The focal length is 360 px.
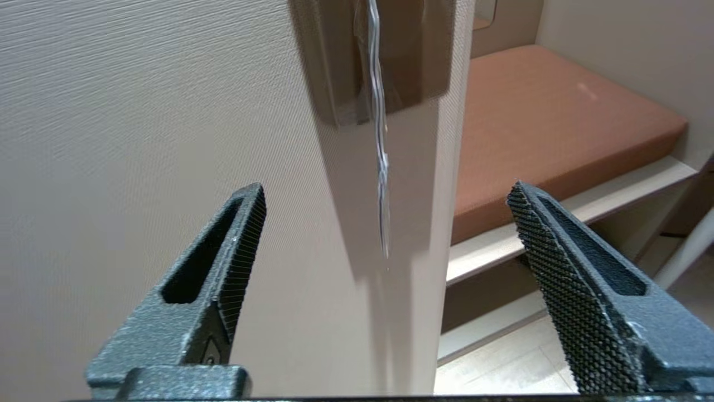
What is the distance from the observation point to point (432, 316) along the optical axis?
0.430 m

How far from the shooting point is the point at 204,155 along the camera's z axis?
0.626 ft

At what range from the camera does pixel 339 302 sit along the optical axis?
329mm

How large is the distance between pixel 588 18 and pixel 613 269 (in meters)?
0.939

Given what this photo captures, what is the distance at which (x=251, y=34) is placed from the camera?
16.3 cm

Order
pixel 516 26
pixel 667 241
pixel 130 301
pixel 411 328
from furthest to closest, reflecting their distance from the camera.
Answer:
pixel 667 241
pixel 516 26
pixel 411 328
pixel 130 301

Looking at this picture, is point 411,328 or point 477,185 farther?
point 477,185

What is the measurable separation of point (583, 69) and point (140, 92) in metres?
0.962

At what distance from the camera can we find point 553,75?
2.729ft

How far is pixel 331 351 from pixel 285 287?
129 millimetres

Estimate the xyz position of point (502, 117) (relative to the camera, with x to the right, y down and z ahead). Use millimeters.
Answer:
(298, -187, 738)

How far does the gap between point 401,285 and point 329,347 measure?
0.100 metres

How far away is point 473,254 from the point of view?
0.628 meters

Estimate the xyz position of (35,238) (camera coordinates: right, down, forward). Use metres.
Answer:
(-0.162, 0.015, 0.181)

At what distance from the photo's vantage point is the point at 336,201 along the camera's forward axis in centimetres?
25.0

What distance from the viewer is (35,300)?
0.201 metres

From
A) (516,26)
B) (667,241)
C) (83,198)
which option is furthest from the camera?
(667,241)

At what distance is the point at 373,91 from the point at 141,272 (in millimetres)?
175

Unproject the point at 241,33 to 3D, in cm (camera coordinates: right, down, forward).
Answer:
(-5.2, -7.9, 16.2)

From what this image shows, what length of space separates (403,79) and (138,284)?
0.200m

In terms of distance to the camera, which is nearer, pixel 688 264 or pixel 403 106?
pixel 403 106

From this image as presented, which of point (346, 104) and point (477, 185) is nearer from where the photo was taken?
point (346, 104)

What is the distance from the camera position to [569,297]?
0.090m
